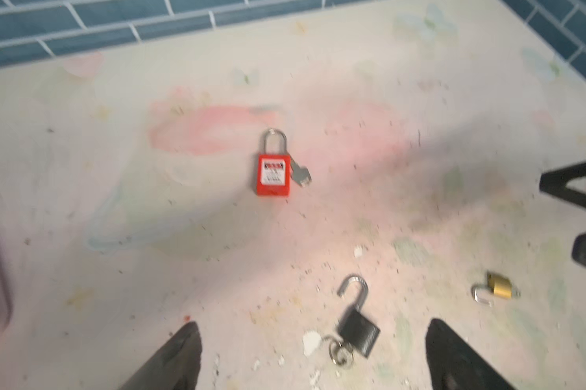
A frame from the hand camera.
To line the gripper up with the black padlock near (356,328), it needs to move 4.8 cm to the right.
To be in line with the red plastic safety padlock near (272,183), the fingertips should slide 4.2 cm to the left.
Measured at the fingertips, my distance to the curved steel shackle near (354,278) is 21.1 cm.
The along-axis distance from the fingertips to the red plastic safety padlock near (272,183) works out to 21.5 cm.
The forward offset of the black padlock near (356,328) from the gripper's fingertips along the gripper's pointing direction is 11.0 cm.
